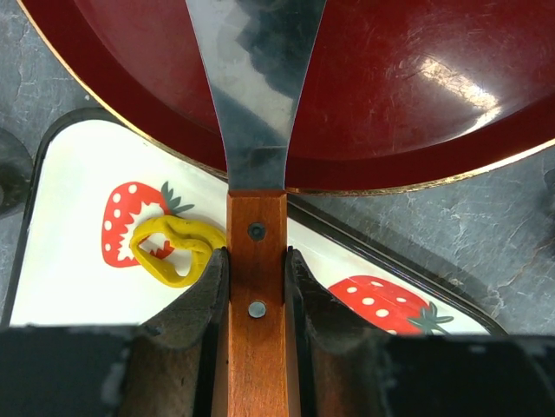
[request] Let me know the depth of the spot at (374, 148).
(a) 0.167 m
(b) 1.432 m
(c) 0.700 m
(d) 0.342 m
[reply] a
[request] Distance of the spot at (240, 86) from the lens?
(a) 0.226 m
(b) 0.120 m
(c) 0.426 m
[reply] b
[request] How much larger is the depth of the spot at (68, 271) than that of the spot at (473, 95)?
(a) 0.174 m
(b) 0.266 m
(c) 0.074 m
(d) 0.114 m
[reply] c
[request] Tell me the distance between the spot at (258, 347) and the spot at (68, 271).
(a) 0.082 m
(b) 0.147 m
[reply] b
